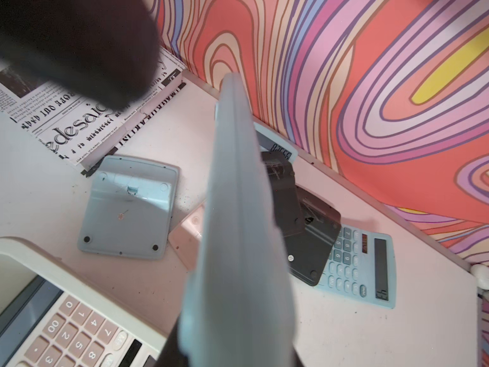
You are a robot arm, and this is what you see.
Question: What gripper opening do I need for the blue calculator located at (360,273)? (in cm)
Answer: roughly 11.5 centimetres

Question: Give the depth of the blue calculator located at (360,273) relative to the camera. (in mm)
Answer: roughly 369 millimetres

